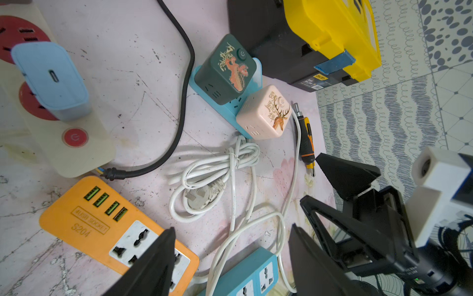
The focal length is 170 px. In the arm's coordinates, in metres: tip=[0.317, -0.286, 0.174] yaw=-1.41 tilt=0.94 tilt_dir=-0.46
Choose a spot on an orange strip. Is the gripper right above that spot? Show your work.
Orange strip: at (84, 222)
Going straight down, the gripper lands at: (156, 211)
Offset right in the image ≈ -0.070 m
Offset up in the image ≈ -0.001 m
Image right, in the arm's axes = (cos(yaw), sin(yaw)) = (cos(-1.41), sin(-1.41)) = (0.160, -0.987)
Image up, in the arm's axes = (-sin(yaw), cos(yaw)) = (0.987, 0.160)
Move = offset right · image right + offset up · image up = -0.070 · (0.160, -0.987) + (-0.001) · (0.987, 0.160) = (-0.012, 0.069) m
Target = tip + move = (0.317, -0.286) + (-0.012, 0.069) = (0.305, -0.217) m
Distance to move = √((-0.012)² + 0.069²) = 0.070 m
Lined up (within 0.02 m)? 0.070 ≥ 0.02, so no
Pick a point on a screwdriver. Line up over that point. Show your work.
Screwdriver: at (306, 138)
Going straight down, the gripper lands at: (156, 211)
Offset right in the image ≈ 0.339 m
Offset up in the image ≈ 0.143 m
Image right, in the arm's axes = (cos(yaw), sin(yaw)) = (cos(-1.41), sin(-1.41)) = (0.160, -0.987)
Image up, in the arm's axes = (-sin(yaw), cos(yaw)) = (0.987, 0.160)
Move = offset right · image right + offset up · image up = 0.339 · (0.160, -0.987) + 0.143 · (0.987, 0.160) = (0.195, -0.312) m
Target = tip + move = (0.317, -0.286) + (0.195, -0.312) = (0.512, -0.598) m
Distance to move = √(0.195² + (-0.312)²) = 0.368 m
Already lined up (within 0.02 m)? 0.368 ≥ 0.02, so no
